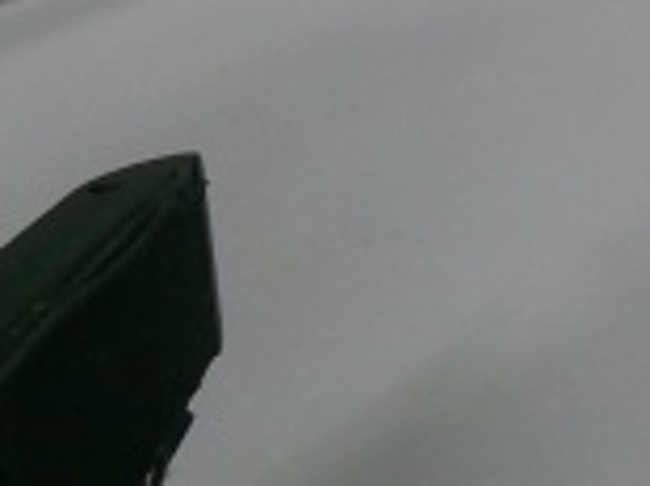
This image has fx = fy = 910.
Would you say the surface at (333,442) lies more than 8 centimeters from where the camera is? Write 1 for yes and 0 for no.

1

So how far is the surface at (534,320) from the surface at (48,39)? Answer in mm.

approx 113 millimeters

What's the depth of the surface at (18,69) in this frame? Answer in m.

About 0.190 meters from the camera.

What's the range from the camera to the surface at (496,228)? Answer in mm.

The surface at (496,228) sits about 161 millimeters away.

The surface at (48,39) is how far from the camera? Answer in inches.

7.6 inches from the camera.

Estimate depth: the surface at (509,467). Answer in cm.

Depth: 13.9 centimeters.

